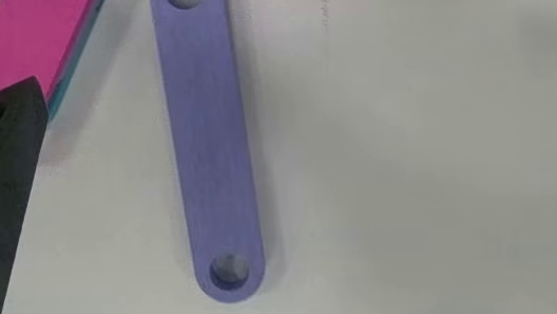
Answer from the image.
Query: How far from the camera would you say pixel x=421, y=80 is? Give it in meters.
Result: 0.172 meters
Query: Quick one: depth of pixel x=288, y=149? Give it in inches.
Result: 6.9 inches
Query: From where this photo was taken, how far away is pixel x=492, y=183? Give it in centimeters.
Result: 17.5 centimeters
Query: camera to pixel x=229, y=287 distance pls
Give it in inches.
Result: 7.0 inches
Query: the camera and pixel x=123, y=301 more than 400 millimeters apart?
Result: no
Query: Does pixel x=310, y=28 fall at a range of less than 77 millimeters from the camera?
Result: no
